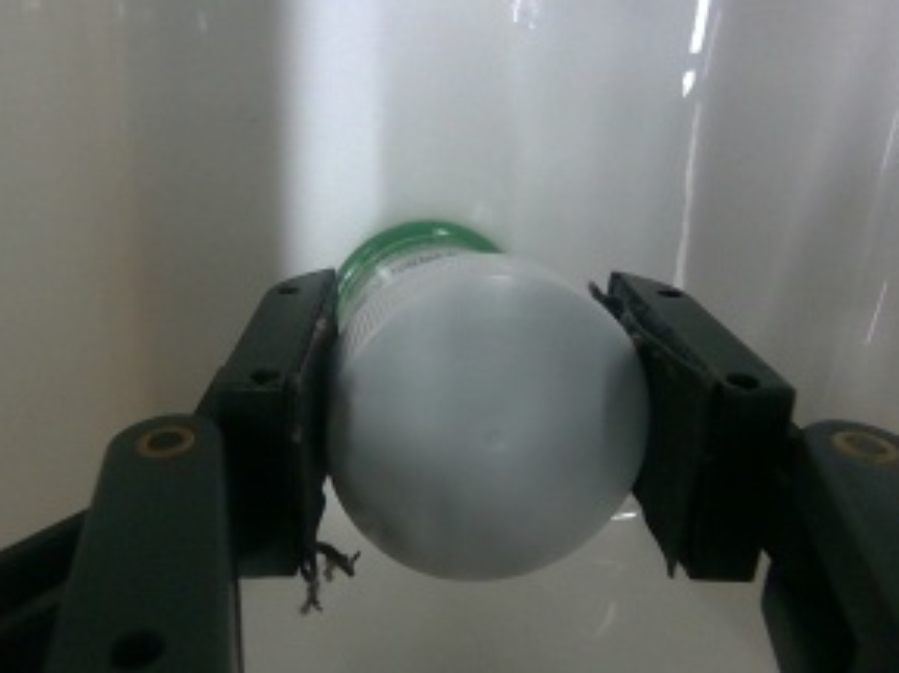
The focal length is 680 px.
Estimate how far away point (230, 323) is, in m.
0.147
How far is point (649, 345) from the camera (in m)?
0.086
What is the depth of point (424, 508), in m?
0.085
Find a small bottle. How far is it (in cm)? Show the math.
Position in the image: (490, 430)
Opposite edges: (475, 577), (502, 255)
Apparent size = √((502 − 475)² + (577 − 255)²) = 323 px
Real size ≈ 4.1 cm
Depth = focal length × real size ÷ apparent size = 680 × 4.1 ÷ 323 = 8.6 cm
